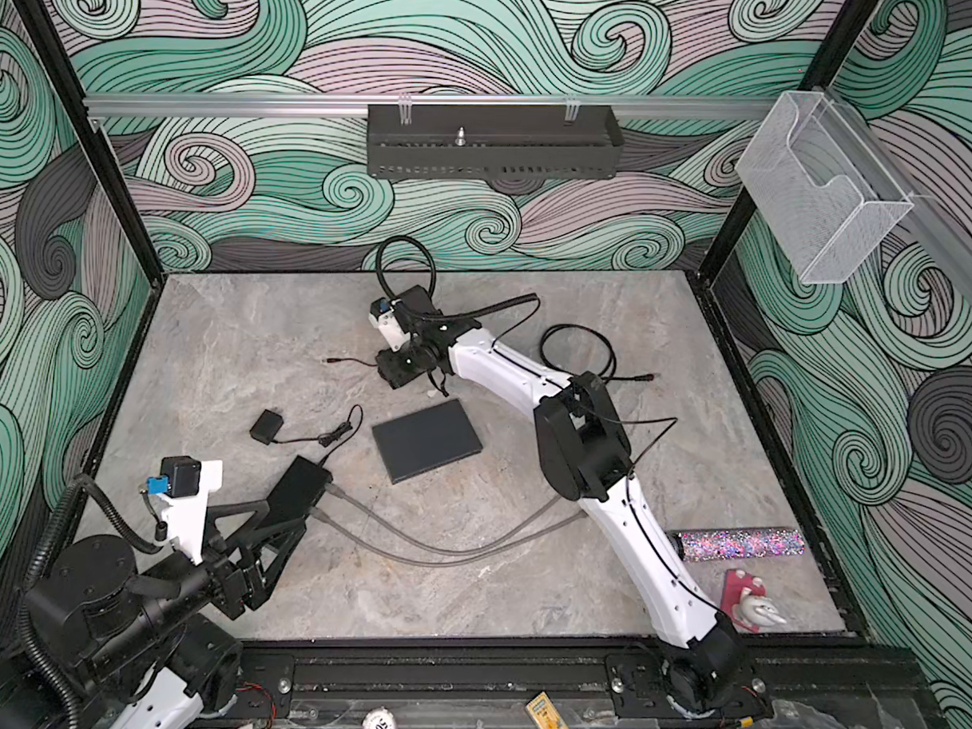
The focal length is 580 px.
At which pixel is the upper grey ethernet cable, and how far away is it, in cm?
(339, 493), 92.2 cm
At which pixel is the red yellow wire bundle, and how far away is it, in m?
(247, 685), 0.738 m
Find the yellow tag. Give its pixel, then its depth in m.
(552, 725), 0.711 m
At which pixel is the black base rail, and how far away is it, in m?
(462, 681), 0.764 m
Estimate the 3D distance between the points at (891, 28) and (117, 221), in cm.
131.1
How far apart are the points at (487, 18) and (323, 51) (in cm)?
26.3
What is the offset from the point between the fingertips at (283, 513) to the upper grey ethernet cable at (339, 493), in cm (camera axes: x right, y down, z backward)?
2.2, 7.1, -30.9
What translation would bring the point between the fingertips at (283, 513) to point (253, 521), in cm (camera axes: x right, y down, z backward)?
-3.5, 1.2, -1.2
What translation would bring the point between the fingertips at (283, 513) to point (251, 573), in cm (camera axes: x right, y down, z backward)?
-1.1, 2.5, 8.8
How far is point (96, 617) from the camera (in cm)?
43.2
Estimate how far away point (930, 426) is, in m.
0.762
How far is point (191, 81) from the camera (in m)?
0.966
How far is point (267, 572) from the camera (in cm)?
55.3
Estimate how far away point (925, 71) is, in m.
0.771
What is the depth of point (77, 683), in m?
0.441
